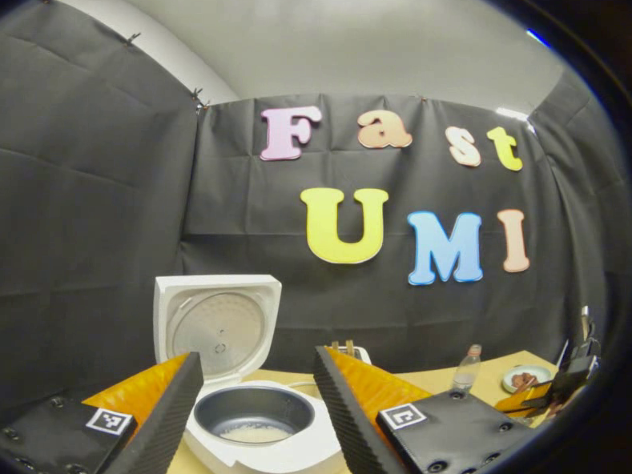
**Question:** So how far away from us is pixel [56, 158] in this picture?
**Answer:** 0.405 m

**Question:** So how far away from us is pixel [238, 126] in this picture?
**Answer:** 1.187 m

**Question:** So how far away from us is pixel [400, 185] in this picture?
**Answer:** 1.039 m

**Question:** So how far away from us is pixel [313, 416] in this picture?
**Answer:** 0.352 m

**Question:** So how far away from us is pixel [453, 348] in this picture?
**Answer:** 0.871 m

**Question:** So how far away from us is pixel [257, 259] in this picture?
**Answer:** 0.998 m

